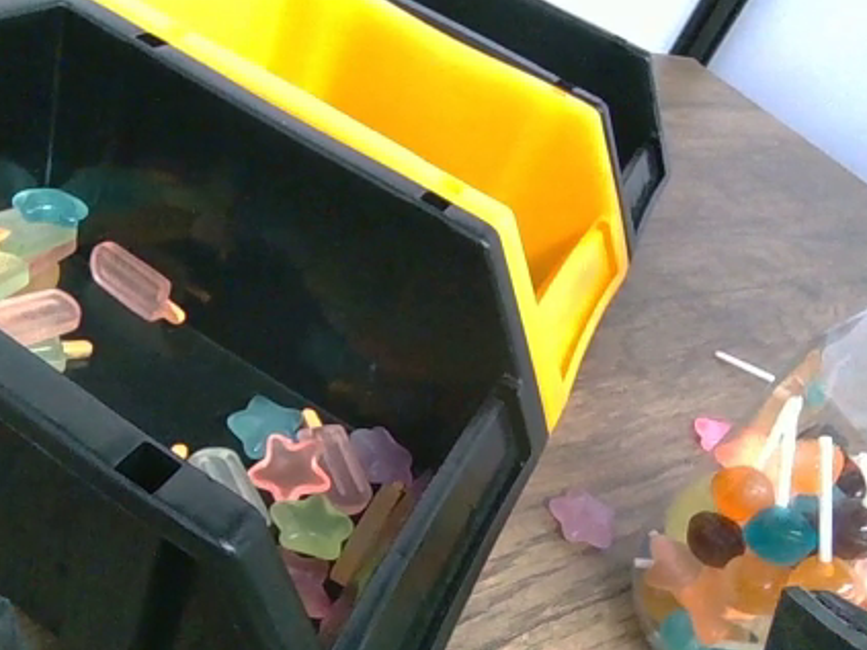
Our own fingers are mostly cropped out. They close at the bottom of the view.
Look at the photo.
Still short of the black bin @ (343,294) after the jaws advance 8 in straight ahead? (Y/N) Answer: N.
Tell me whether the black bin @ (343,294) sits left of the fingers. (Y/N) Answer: Y.
